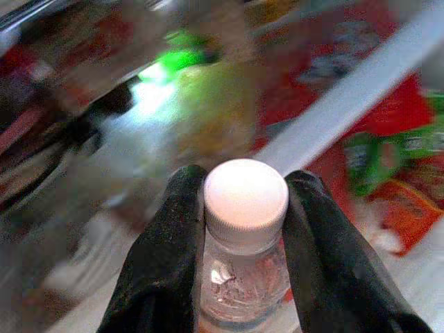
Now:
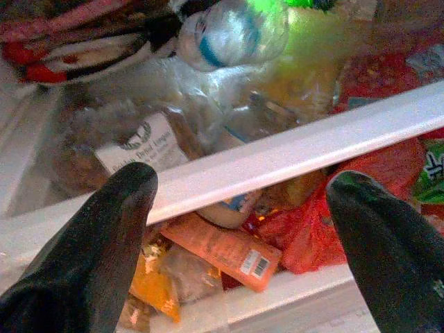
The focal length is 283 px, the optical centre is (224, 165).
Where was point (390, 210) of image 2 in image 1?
on the gripper
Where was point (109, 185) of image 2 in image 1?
on the gripper
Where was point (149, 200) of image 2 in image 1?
on the gripper
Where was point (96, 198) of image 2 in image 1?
on the gripper
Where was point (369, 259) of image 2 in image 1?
on the gripper
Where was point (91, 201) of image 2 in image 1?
on the gripper
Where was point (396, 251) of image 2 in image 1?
on the gripper
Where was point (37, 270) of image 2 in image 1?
on the gripper
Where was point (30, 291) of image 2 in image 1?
on the gripper
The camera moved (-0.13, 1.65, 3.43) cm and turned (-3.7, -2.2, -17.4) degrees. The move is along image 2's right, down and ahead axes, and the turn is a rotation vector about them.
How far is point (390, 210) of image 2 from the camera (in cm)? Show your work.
Match in image 1: it moves with the camera, so can't triangulate
Estimated depth ≈ 7.3 cm
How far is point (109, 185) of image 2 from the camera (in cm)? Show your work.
Match in image 1: it moves with the camera, so can't triangulate
Estimated depth ≈ 8.1 cm
